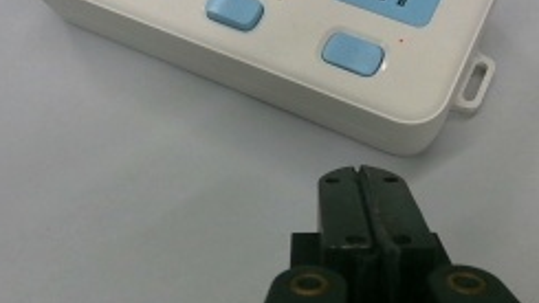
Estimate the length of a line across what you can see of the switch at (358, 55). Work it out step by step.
Physical size: about 1.8 cm
Endpoints: (327, 43), (380, 64)
Size in pixels = sqrt((380 - 327)^2 + (64 - 43)^2) = 57 px
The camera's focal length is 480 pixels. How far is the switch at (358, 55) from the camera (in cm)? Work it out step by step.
Distance = focal length * physical size / size in pixels = 480 * 1.8 / 57 = 15.2 cm
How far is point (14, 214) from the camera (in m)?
0.17
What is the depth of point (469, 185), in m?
0.16
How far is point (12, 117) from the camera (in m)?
0.18
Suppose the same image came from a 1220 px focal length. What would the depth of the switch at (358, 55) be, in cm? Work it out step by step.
Distance = focal length * physical size / size in pixels = 1220 * 1.8 / 57 = 38.5 cm
